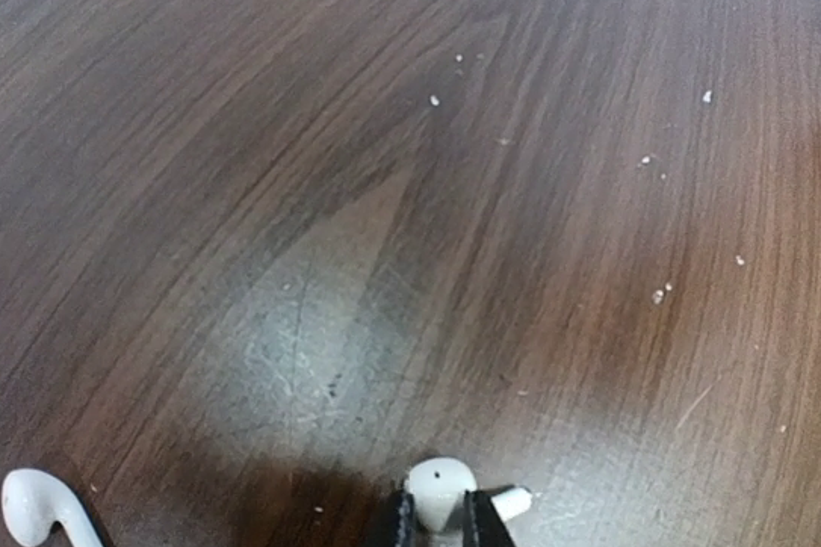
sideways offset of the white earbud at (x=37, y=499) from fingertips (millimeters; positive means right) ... -88
